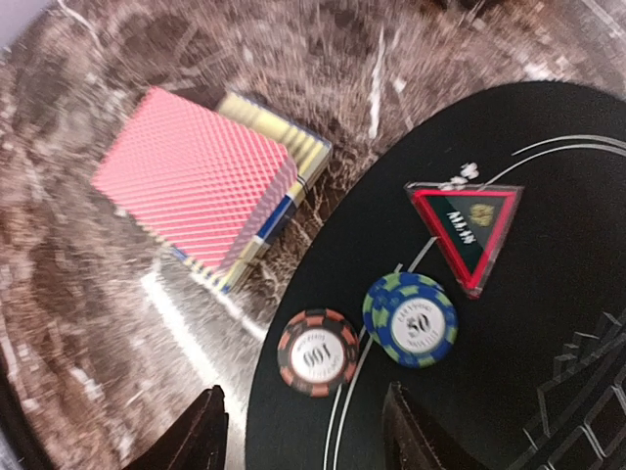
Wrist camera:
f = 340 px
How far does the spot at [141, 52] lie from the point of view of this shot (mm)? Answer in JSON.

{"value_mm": 208}

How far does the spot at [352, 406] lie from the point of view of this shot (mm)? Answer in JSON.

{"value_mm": 158}

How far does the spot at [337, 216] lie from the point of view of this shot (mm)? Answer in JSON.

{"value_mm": 174}

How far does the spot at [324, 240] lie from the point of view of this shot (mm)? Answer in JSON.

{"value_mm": 173}

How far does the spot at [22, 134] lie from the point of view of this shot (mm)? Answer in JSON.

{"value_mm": 210}

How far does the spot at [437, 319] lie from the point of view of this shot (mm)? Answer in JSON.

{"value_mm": 152}

